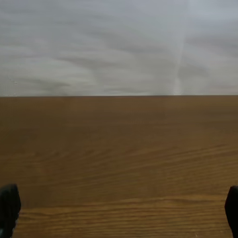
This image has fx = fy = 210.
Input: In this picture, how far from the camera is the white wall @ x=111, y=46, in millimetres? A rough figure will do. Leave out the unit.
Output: 585
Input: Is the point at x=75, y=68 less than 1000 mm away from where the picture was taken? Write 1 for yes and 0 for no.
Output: 1
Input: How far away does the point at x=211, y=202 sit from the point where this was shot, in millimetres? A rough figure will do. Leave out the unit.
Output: 317
